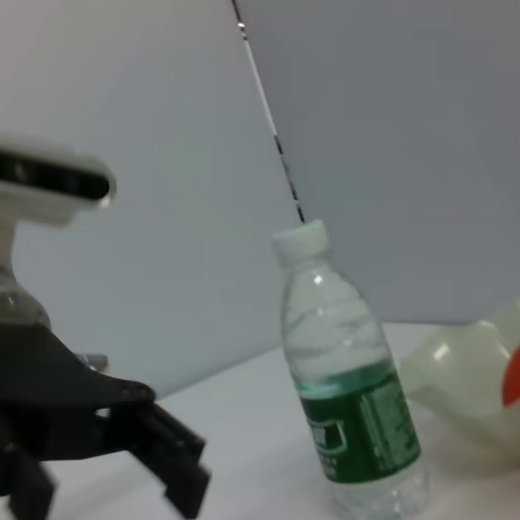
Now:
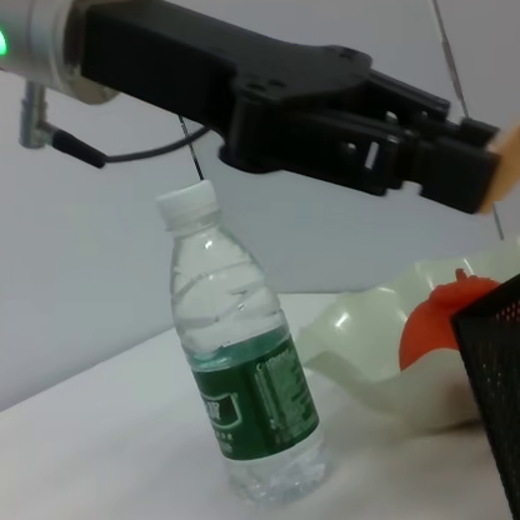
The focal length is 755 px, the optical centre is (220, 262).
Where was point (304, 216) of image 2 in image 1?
[400, 247]
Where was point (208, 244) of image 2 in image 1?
[318, 279]
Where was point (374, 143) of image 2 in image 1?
moved
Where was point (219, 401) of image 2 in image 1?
[325, 427]
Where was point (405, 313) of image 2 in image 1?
[507, 348]
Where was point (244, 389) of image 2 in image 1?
[350, 417]
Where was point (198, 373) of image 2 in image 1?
[304, 399]
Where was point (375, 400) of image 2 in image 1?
[477, 433]
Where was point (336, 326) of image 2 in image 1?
[436, 358]
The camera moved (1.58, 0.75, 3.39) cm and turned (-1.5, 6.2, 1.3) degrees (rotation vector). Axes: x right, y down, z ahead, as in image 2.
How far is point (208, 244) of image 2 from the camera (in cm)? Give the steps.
Same point in image 1: (318, 279)
Lens distortion: small
Without the rotation = (318, 279) rotated by (1.5, -6.2, -1.3) degrees = (236, 258)
Parallax in x = 236 − 208 = 28 px
Pixels from centre = 236 − 220 = 16 px
Depth = (focal length × move right − pixels from centre × move ahead) ÷ parallax = (755 × 1.58 − 16 × 3.39) ÷ 28 = (1192.9 − 54.24) ÷ 28 = 1138.66 ÷ 28 = 40.7 cm
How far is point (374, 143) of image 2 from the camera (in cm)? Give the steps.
Same point in image 1: it moved, so can't triangulate
Depth by eye ≈ 27.8 cm
